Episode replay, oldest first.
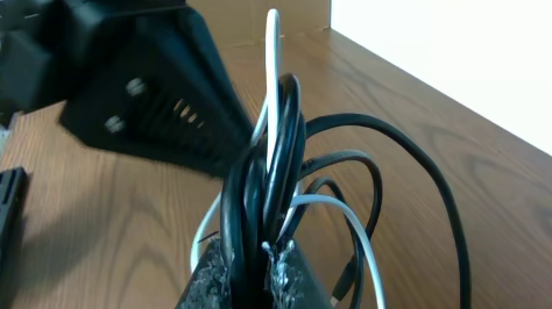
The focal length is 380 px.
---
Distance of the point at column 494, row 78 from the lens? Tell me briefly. The point at column 494, row 78 sits about 611 mm away.
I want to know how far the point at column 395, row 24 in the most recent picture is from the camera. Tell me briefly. The point at column 395, row 24 in the most recent picture sits about 790 mm away.
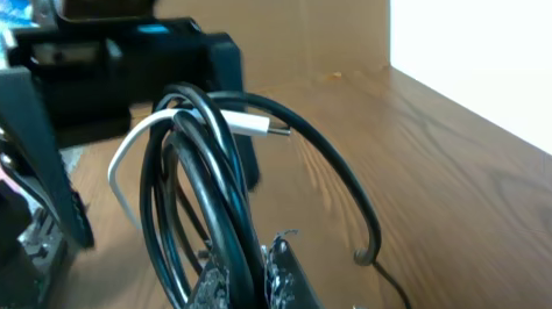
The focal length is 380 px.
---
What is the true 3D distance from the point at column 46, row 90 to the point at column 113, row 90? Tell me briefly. Around 33 mm.
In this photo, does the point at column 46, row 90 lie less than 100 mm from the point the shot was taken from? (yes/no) No
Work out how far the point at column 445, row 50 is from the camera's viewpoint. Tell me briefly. Roughly 788 mm from the viewpoint.
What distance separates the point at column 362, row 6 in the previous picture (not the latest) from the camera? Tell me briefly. 880 mm.
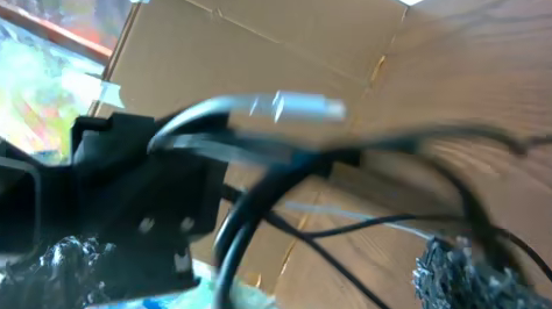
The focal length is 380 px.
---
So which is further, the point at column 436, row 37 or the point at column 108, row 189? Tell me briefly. I'd go with the point at column 436, row 37.
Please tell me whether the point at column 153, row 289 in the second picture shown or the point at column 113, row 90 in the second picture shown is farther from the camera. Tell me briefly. My answer is the point at column 153, row 289 in the second picture shown.
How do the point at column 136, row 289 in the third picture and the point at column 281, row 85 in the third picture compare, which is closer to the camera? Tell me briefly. It looks like the point at column 136, row 289 in the third picture is nearer.
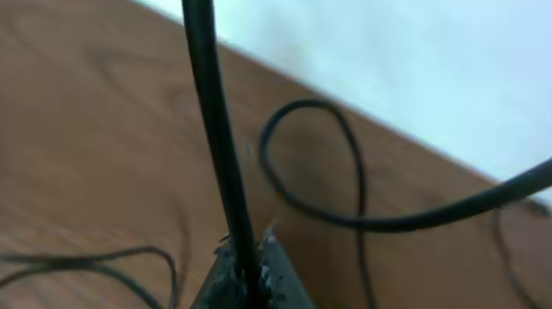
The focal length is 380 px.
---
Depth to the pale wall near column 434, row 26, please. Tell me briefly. Approximately 372 mm.
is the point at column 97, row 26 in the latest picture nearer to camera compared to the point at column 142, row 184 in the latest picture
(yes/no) No
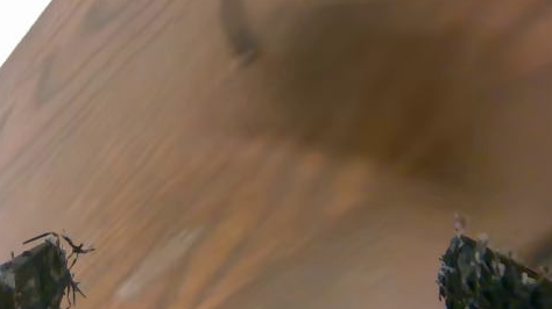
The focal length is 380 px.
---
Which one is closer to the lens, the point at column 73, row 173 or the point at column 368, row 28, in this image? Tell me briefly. The nearer one is the point at column 368, row 28.
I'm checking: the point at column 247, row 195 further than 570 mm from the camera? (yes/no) No
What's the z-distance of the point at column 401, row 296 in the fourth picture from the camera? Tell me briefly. Estimated at 408 mm.
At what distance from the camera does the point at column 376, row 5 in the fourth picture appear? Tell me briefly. Maybe 370 mm.
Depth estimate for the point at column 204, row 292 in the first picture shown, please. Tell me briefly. Estimated at 69 mm.
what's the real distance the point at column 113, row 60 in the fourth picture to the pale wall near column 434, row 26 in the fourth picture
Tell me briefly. Around 336 mm.
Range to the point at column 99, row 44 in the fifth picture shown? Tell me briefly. About 321 mm from the camera.
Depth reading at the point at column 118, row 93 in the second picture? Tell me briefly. Somewhere near 201 mm.
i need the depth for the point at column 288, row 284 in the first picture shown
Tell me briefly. Roughly 74 mm.
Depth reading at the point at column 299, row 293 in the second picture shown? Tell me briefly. About 70 mm.
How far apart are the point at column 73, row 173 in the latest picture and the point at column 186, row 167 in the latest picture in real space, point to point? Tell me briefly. It's about 123 mm.
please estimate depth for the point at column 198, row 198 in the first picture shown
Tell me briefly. It's about 528 mm away.
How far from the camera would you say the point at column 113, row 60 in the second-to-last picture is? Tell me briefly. Around 403 mm.
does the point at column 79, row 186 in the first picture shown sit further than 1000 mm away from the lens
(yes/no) No
